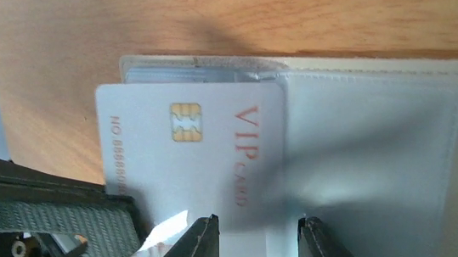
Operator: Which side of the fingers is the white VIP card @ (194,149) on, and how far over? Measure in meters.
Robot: Left: 0.019 meters.
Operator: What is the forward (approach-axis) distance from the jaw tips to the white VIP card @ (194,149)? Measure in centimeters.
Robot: 1.0 centimeters.
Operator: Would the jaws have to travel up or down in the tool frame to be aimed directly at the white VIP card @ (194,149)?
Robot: Up.
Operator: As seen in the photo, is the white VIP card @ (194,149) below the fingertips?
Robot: No.
